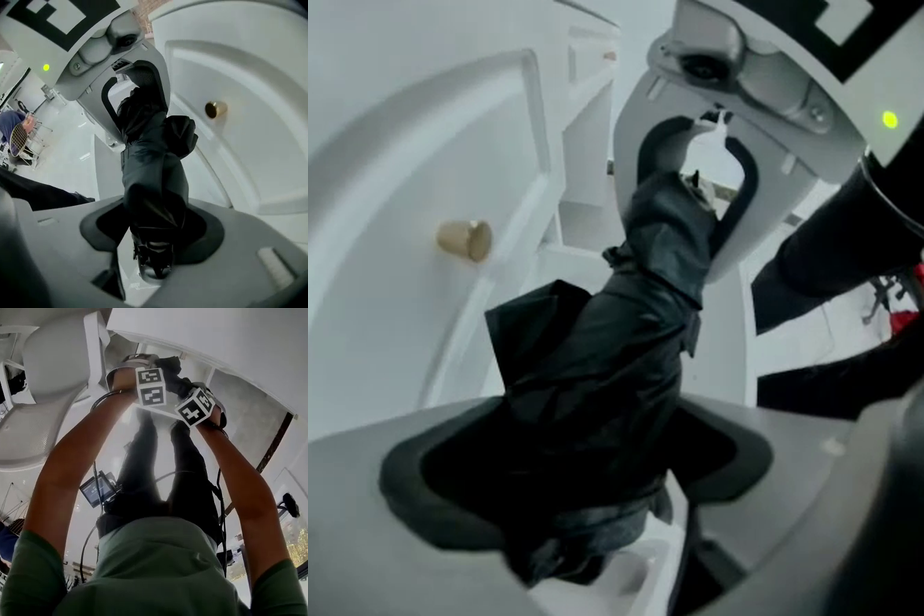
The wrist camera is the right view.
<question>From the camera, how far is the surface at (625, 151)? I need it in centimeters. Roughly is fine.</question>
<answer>It's 11 centimeters away.</answer>
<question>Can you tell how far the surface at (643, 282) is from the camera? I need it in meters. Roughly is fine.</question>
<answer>Maybe 0.12 meters.</answer>
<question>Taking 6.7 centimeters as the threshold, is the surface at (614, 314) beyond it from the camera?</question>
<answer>Yes.</answer>
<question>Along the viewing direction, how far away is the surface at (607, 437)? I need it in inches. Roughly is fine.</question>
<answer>Its depth is about 4 inches.</answer>
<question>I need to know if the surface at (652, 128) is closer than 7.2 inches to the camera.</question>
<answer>Yes.</answer>
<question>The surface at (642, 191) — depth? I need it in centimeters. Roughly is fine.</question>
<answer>Roughly 12 centimeters.</answer>
